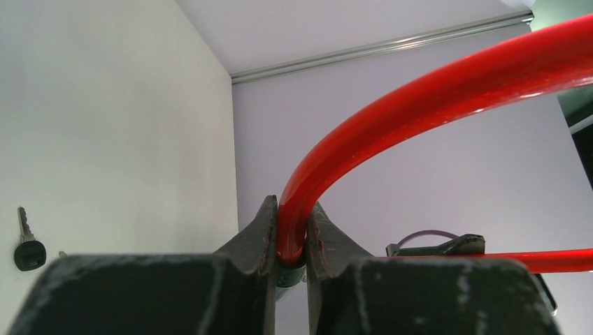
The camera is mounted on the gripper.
The distance from the camera to the surface at [276, 168] comes out to 36.6 inches.
Subtracting the depth of the surface at [369, 290] from that of the surface at [519, 208] gives 29.1 inches.
The surface at [445, 288] has a depth from the camera of 1.3 inches.
Measured from the camera, the farther of the surface at [492, 233] and the surface at [480, 23] is the surface at [480, 23].
Along the camera's viewing axis, the surface at [302, 263] is 4.6 inches out.
